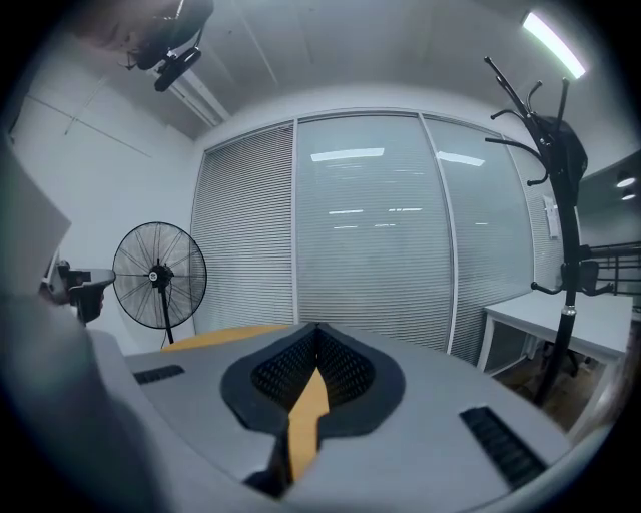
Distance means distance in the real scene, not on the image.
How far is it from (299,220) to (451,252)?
42.23 inches

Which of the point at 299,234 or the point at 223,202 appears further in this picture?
the point at 223,202

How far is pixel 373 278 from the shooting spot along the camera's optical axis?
930mm

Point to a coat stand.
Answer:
(555, 180)

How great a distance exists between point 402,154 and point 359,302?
1112mm

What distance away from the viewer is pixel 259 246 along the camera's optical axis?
1.076 metres

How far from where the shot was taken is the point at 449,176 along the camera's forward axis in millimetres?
857

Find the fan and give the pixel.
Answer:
[158, 277]

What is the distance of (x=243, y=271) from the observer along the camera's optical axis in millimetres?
1090

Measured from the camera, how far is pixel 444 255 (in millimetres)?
854

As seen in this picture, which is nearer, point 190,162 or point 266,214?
point 266,214

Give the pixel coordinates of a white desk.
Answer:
[599, 323]

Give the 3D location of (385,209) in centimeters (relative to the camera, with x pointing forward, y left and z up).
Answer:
(93.7, -43.6, 28.3)

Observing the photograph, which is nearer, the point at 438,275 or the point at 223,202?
the point at 438,275

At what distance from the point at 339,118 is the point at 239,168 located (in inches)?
38.01

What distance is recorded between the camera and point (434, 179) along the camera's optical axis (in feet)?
2.900

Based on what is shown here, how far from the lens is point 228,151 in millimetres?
1205

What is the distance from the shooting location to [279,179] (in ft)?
3.542

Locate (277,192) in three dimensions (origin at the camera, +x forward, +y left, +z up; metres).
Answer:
(1.076, 0.312, 0.450)

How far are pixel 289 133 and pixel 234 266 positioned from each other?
120.6 cm
